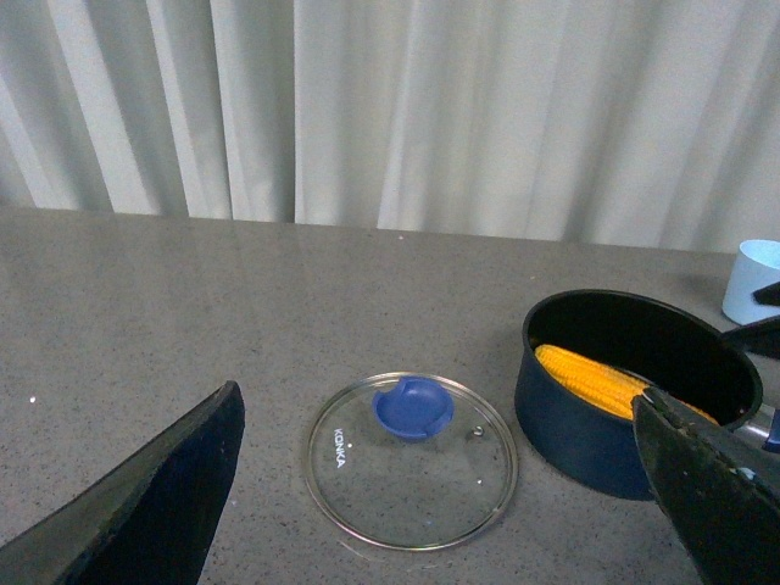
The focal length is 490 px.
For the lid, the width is 16.4 centimeters.
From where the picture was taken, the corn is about 36.6 centimeters away.
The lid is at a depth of 37.9 centimeters.
